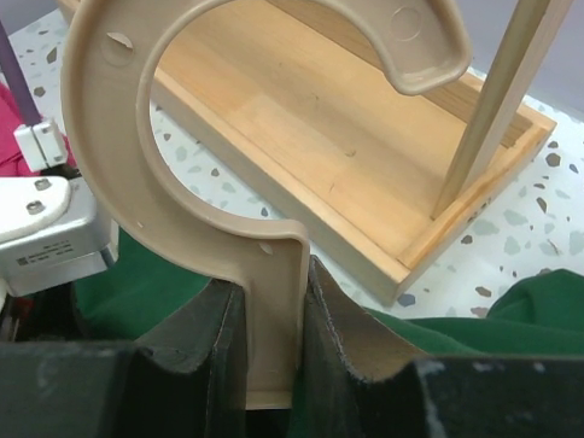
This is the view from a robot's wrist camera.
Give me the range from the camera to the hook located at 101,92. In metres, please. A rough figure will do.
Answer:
0.09
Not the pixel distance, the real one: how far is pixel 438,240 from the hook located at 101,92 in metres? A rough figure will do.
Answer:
0.34
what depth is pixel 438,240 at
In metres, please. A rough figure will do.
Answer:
0.39
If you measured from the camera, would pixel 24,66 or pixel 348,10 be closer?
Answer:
pixel 348,10
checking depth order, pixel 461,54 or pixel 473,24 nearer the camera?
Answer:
pixel 461,54
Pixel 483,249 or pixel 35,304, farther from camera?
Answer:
pixel 483,249
